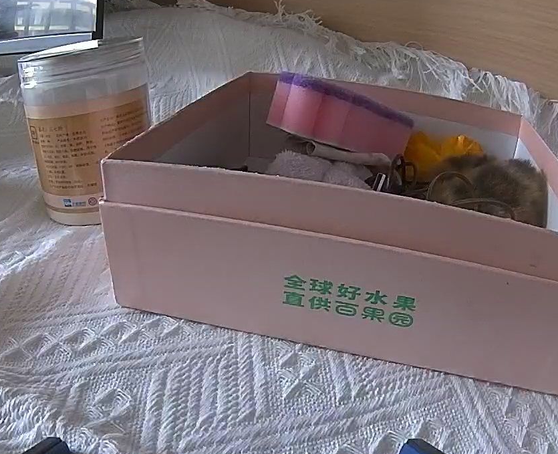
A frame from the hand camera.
Give me the depth of the white cloth near (313, 165). Give it in mm. 231
From the camera, how far is the pink cardboard box near (353, 310) in mm? 165
What's the spatial distance between the white cloth near (313, 165) and the surface at (37, 12) in mm? 342
